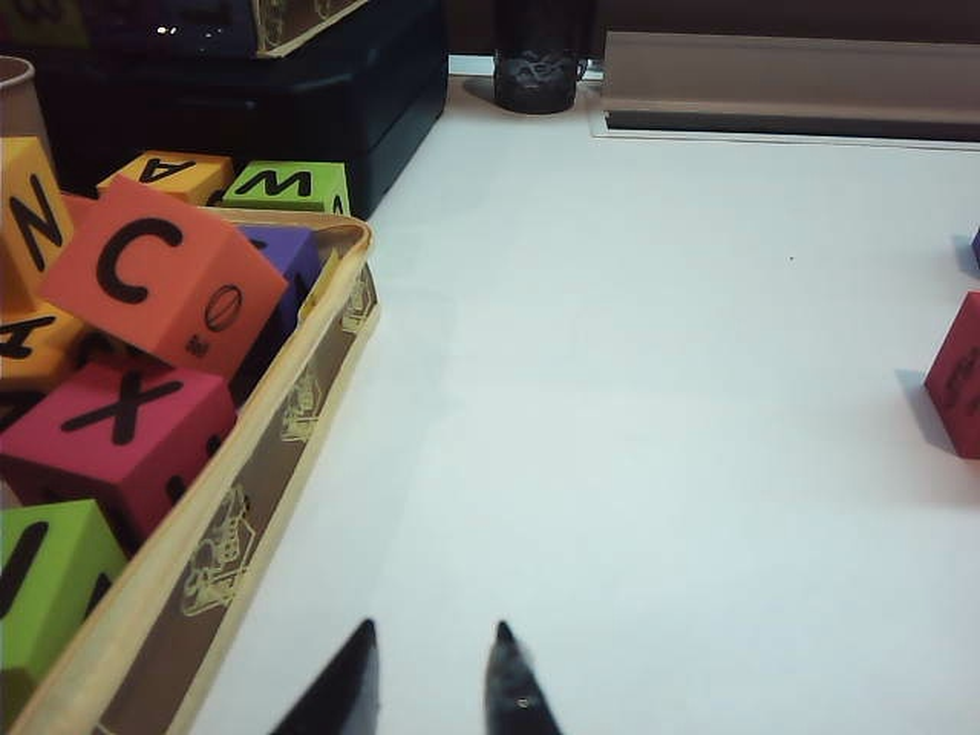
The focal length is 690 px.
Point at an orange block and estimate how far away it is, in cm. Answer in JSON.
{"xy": [155, 268], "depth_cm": 23.3}
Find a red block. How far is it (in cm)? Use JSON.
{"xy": [124, 435], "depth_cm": 21.2}
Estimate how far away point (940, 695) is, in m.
0.21
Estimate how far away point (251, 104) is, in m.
0.38
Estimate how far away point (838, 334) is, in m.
0.36
